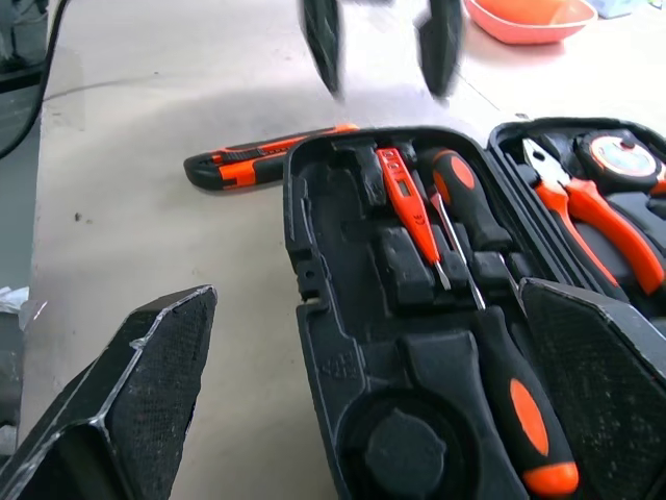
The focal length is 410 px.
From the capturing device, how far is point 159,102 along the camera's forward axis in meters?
0.346

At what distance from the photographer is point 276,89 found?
36.3 cm

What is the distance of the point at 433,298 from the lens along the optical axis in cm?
21.2

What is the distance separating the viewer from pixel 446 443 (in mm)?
164

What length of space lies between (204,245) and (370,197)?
10.7cm

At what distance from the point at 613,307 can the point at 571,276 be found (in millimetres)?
163

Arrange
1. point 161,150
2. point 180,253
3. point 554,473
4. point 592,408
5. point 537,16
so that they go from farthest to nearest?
point 537,16
point 161,150
point 180,253
point 554,473
point 592,408

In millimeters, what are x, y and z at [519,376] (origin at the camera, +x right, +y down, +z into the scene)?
(85, 56, 183)

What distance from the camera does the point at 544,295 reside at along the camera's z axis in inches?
3.51

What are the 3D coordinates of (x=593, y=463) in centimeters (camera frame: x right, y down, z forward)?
(4.6, 3.7, 7.1)

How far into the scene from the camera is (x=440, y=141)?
11.45 inches

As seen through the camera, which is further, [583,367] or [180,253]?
[180,253]

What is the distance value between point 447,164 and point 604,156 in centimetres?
11.3

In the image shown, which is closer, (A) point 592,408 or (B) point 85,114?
(A) point 592,408

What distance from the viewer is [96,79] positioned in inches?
14.47

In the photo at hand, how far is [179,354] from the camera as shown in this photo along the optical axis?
0.079 meters

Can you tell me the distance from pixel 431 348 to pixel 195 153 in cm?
22.1

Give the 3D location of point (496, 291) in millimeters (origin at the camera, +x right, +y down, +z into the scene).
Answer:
(88, 21, 216)

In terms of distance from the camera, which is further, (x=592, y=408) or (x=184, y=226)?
(x=184, y=226)

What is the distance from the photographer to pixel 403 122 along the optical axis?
1.099 ft

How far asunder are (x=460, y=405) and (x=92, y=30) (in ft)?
1.617

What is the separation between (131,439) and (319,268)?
151 millimetres

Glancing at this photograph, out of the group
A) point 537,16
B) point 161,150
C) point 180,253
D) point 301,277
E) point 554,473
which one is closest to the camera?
point 554,473
